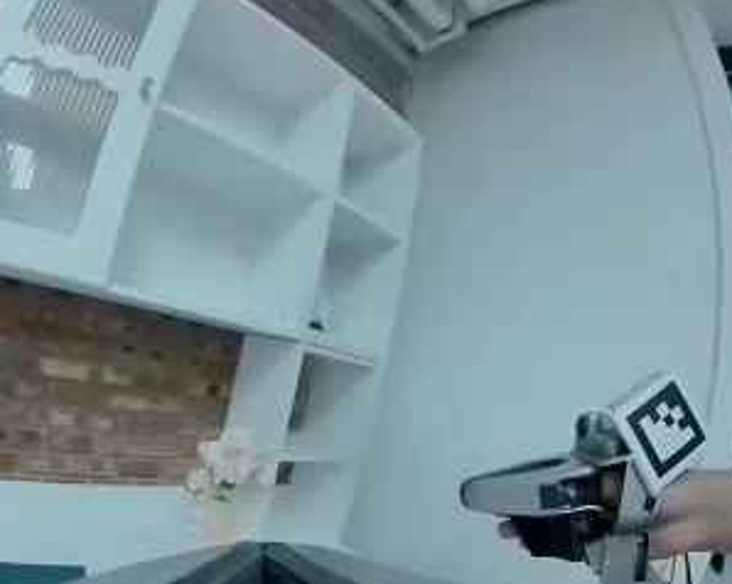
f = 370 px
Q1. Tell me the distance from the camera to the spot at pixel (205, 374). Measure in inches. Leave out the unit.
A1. 35.2

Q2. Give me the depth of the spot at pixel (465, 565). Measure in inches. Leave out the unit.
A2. 36.1

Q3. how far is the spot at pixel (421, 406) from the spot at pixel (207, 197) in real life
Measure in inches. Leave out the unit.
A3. 35.1

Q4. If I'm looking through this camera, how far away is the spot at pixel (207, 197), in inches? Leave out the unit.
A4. 32.8

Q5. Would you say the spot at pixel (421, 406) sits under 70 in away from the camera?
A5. yes

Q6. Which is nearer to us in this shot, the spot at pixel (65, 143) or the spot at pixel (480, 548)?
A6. spot at pixel (65, 143)

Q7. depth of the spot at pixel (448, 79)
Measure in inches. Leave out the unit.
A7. 61.8

